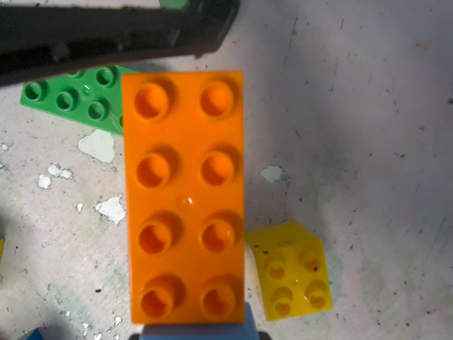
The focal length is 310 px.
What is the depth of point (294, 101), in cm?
17.6
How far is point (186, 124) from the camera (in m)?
0.080
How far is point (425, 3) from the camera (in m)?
0.172
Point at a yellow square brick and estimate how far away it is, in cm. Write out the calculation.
Pixel: (285, 247)
Opposite edges: (259, 277), (324, 261)
Span in pixels = √((324 - 259)² + (277 - 261)²) = 67 px
Real span ≈ 3.1 cm
Distance = focal length × real span / span in pixels = 310 × 3.1 / 67 = 14.3 cm
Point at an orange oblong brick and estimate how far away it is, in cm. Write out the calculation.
Pixel: (182, 110)
Opposite edges: (126, 199), (243, 196)
Span in pixels = √((243 - 126)² + (199 - 196)²) = 117 px
Real span ≈ 3.1 cm
Distance = focal length × real span / span in pixels = 310 × 3.1 / 117 = 8.2 cm
